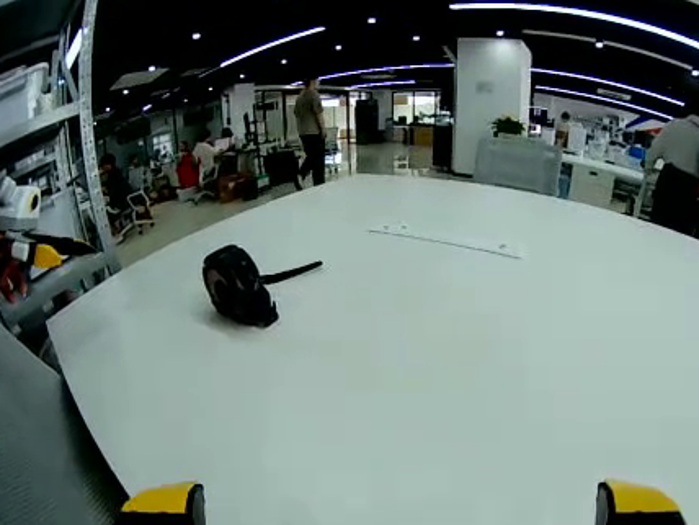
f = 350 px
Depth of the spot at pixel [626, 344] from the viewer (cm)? About 30.1 centimeters
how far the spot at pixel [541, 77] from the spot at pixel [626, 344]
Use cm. About 702.0 centimeters
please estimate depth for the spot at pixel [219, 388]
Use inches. About 12.1 inches
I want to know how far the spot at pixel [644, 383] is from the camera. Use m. About 0.240 meters
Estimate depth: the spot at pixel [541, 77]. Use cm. About 526.0 centimeters
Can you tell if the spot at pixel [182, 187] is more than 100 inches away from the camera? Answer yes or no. Yes
